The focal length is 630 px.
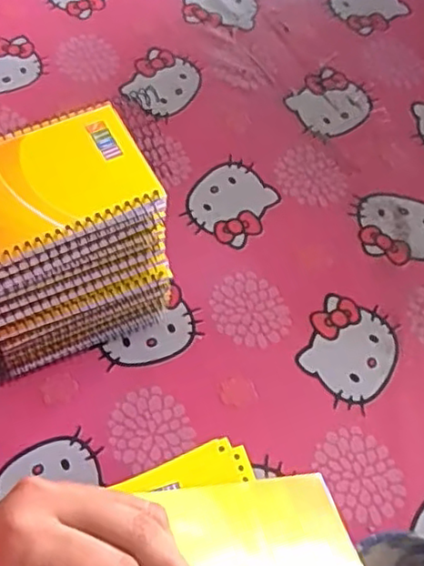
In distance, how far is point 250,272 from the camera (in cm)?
54.1

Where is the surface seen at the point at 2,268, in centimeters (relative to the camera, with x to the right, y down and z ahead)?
(-12.1, -0.8, 34.8)

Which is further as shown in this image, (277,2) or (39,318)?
(277,2)

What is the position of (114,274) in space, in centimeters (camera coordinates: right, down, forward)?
(-6.7, -0.6, 41.8)

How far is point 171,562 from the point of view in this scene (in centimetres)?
24.2

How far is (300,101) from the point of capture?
64.1cm

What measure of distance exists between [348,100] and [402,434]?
33.4 cm

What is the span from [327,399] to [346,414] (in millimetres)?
17

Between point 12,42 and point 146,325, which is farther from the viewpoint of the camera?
point 12,42

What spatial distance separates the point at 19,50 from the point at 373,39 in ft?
1.230

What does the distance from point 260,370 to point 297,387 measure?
3.1cm

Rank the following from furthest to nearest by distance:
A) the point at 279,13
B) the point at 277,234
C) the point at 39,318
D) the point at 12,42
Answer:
the point at 279,13
the point at 12,42
the point at 277,234
the point at 39,318

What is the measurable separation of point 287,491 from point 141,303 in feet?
0.588

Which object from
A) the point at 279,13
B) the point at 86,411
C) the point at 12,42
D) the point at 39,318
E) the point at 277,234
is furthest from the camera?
the point at 279,13

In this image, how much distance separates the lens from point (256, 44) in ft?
2.194

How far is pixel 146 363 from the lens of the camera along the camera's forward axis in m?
0.494

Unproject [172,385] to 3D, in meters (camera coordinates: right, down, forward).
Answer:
(-0.033, 0.080, 0.487)

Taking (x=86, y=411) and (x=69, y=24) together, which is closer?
(x=86, y=411)

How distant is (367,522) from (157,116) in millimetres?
395

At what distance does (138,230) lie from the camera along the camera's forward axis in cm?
39.1

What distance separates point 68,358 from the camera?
1.579ft

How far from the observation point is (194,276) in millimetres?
532

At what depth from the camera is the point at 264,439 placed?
1.581ft
